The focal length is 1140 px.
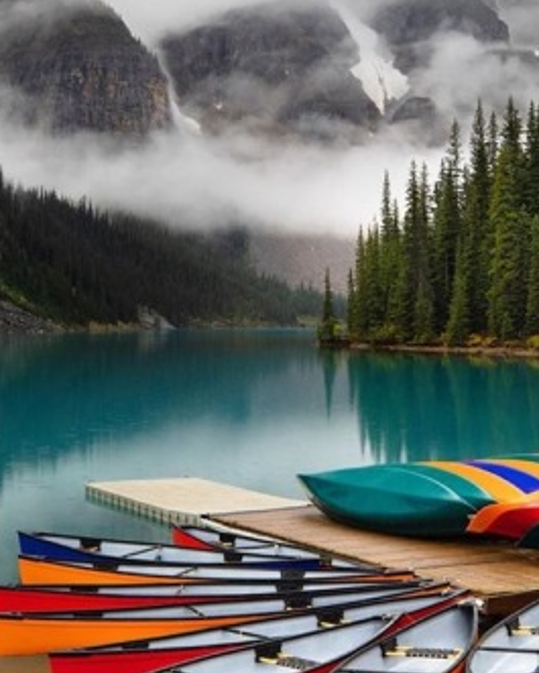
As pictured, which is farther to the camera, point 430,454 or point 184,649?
point 430,454

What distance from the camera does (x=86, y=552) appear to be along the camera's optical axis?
73.9 ft

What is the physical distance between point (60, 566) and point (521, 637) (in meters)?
8.81

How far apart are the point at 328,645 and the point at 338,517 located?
8.86 metres

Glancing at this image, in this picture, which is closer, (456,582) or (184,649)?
(184,649)

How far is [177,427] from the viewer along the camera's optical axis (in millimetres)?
56809

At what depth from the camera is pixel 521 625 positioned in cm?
1776

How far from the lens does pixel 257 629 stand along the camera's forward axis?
17268mm

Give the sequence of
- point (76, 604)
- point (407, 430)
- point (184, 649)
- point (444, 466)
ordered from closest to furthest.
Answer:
point (184, 649), point (76, 604), point (444, 466), point (407, 430)

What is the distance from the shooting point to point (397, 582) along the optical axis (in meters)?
19.9

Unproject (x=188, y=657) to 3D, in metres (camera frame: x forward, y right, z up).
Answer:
(16.15, -1.13, -4.50)

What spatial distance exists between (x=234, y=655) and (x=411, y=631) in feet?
9.04

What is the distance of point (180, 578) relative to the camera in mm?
19893

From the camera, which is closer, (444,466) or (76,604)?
(76,604)

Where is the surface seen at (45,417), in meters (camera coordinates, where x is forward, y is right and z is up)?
(59.39, -11.53, -4.20)

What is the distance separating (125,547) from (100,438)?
90.0 feet

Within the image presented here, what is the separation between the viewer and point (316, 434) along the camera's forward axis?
54104mm

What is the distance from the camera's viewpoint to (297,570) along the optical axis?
838 inches

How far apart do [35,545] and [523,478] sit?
1003 cm

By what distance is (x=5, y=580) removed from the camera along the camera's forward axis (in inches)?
966

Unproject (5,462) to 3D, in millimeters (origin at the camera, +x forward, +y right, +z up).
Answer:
(43604, -9984, -4770)

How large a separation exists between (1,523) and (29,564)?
390 inches

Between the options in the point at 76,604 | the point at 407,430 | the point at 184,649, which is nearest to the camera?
the point at 184,649
